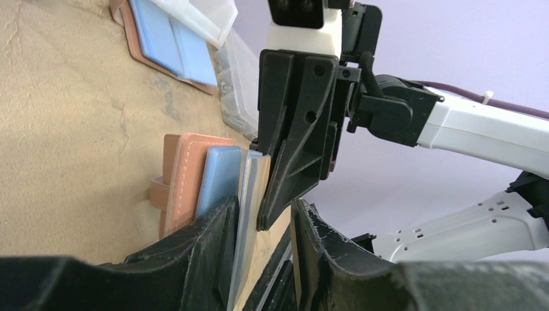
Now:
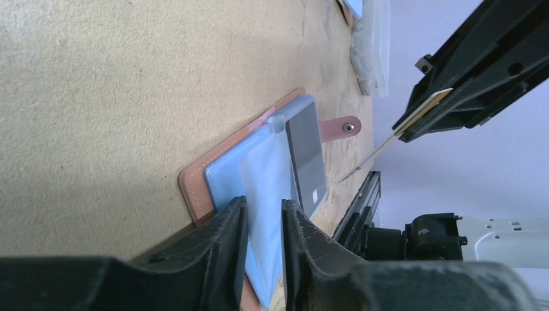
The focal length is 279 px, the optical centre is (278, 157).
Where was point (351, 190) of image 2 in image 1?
[268, 243]
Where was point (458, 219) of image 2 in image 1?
[373, 238]
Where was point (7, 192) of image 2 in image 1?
out of view
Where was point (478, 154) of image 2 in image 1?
[388, 160]
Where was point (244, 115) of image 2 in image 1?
hidden
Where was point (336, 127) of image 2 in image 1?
hidden
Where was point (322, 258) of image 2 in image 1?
on the gripper
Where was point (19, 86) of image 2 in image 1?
out of view
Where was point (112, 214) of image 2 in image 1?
out of view
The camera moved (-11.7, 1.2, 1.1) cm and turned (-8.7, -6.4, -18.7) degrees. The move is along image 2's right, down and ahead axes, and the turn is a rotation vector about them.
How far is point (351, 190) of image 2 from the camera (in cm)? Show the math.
Match in image 1: (268, 243)
Lens distortion: small
Corrected for the turn = (268, 243) rotated by (8.7, 6.4, 18.7) degrees = (279, 196)
Shift in x = 279 − 351 = -72 px
Pixels from centre = 279 − 278 = 1 px
Depth = (focal length × move right − pixels from centre × move ahead) / shift = (279 × (-11.7) − 1 × 1.1) / (-72) = (-3264.3 − 1.1) / (-72) = -3265.4 / (-72) = 45.4 cm
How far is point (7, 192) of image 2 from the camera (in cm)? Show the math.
Match in image 1: out of view, so can't triangulate
Estimated depth ≈ 7.0 cm
